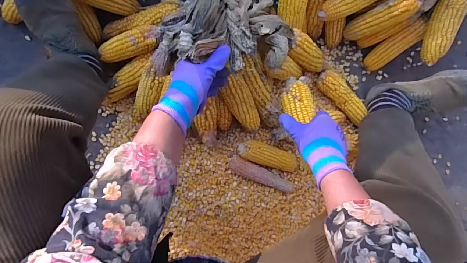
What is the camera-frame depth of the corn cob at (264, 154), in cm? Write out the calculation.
Opposite edges: (238, 145), (298, 167)
Real size parallel to the image plane ≈ 14.8 cm
Size in pixels = √((298 - 238)² + (167 - 145)²) = 64 px
Focal length ≈ 290 px
Distance from the camera = focal length × real size / size in pixels = 290 × 14.8 / 64 = 67.1 cm
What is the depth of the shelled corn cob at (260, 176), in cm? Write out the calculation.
Opposite edges: (228, 161), (293, 190)
Real size parallel to the image plane ≈ 16.9 cm
Size in pixels = √((293 - 228)² + (190 - 161)²) = 71 px
Distance from the camera = focal length × real size / size in pixels = 290 × 16.9 / 71 = 69.0 cm
